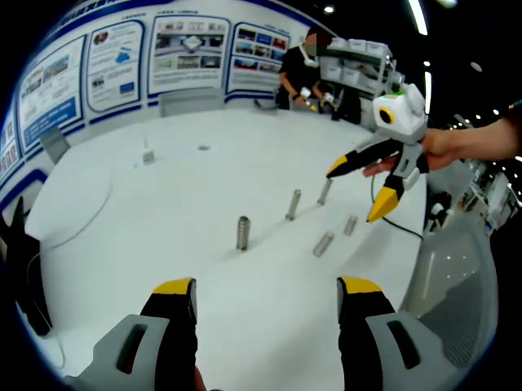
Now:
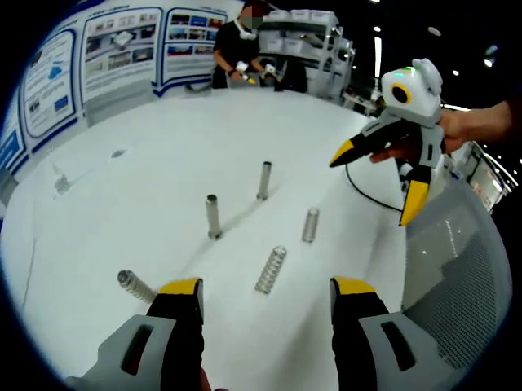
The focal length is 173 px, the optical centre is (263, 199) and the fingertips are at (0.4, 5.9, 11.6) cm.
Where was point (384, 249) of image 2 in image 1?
[395, 263]
